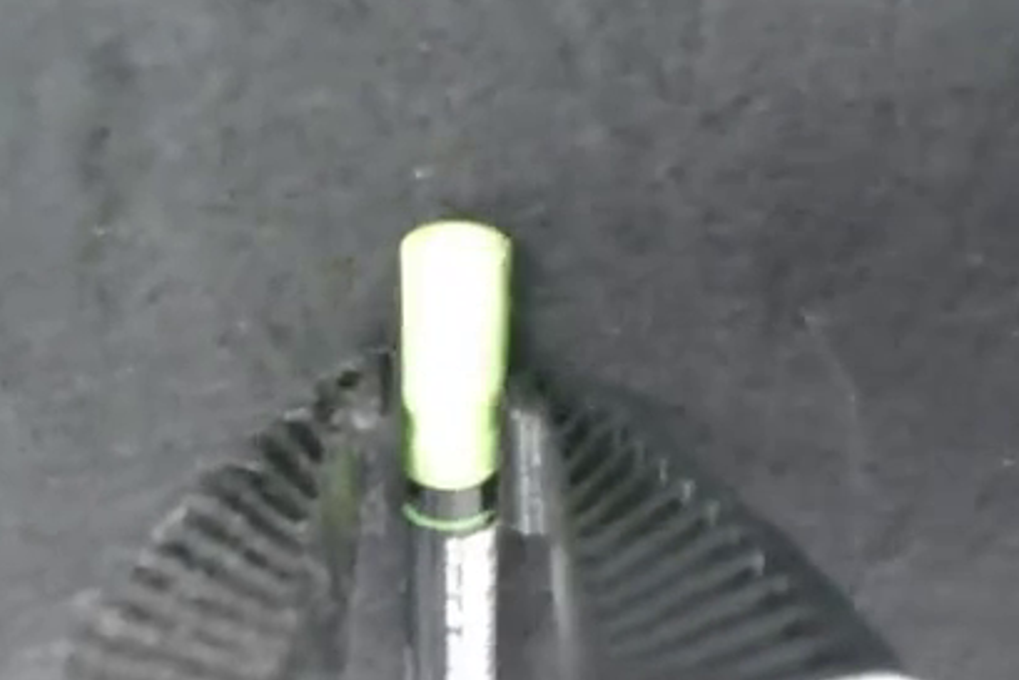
Lengthwise, the green cap comes in at around 28 millimeters.
The real-world width of the green cap is close to 11 millimeters.
